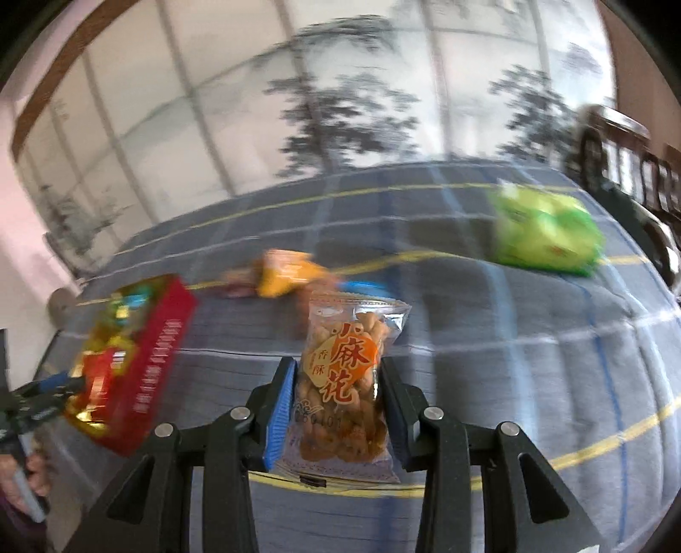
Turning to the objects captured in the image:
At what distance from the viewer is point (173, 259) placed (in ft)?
1.46

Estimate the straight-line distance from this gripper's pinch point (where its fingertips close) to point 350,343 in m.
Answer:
0.02

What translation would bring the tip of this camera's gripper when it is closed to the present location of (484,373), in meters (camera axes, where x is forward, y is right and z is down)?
(0.038, 0.112, 0.023)

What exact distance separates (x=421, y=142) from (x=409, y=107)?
0.15m

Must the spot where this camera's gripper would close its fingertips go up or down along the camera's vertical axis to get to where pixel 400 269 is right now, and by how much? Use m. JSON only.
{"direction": "up", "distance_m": 0.062}

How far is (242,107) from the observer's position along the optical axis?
784 millimetres

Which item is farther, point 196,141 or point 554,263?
point 196,141

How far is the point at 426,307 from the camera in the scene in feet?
0.75

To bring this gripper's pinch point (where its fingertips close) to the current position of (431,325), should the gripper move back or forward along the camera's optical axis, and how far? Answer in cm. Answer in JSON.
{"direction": "forward", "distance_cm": 8.4}

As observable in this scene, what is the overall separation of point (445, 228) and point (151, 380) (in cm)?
39.3

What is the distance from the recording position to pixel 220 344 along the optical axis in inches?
10.13

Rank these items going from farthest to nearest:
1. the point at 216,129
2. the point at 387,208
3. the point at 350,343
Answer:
the point at 216,129 → the point at 387,208 → the point at 350,343

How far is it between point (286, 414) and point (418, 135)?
1071 mm

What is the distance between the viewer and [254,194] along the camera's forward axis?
1.889 ft

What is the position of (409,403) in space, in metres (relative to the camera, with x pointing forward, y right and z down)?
(0.082, 0.026, 0.038)

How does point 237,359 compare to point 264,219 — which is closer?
point 237,359

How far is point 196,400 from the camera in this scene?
212mm

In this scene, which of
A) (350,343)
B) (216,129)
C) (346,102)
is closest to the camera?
(350,343)

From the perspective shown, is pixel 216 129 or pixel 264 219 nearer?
pixel 264 219

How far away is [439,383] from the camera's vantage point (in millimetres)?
175

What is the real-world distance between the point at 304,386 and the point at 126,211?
1628 millimetres

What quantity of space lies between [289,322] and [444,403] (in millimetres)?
163

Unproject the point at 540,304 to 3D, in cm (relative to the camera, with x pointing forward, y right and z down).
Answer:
(18.5, 18.8, 0.9)

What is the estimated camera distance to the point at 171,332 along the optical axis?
0.26 m

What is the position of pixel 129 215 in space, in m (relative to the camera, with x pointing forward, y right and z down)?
(1.119, -1.192, -0.457)

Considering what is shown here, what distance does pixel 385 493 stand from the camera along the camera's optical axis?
131 mm

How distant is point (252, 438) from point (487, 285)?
0.740ft
